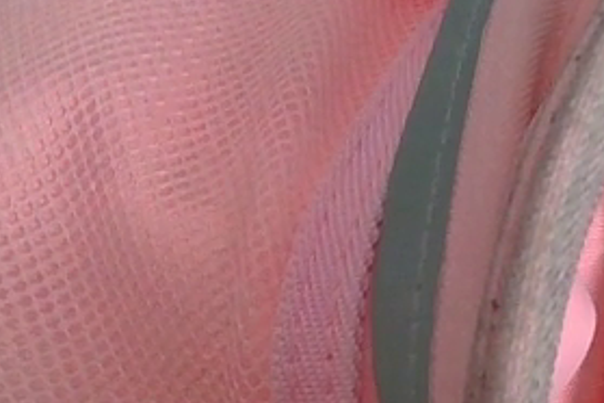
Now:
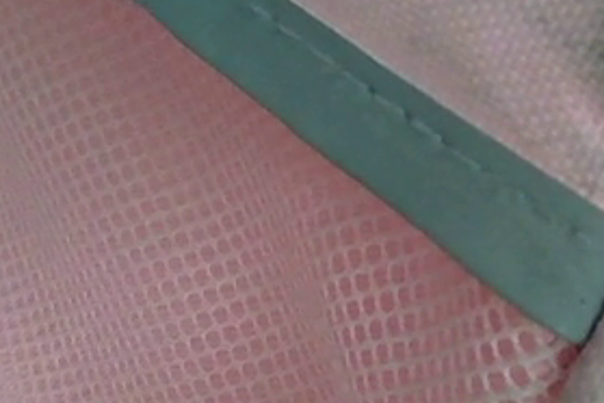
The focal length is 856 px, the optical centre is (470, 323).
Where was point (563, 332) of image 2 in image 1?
moved
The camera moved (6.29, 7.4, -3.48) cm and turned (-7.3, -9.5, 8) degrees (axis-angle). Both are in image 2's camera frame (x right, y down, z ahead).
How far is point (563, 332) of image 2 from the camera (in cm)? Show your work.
In image 1: it moved, so can't triangulate
Depth ≈ 7.1 cm
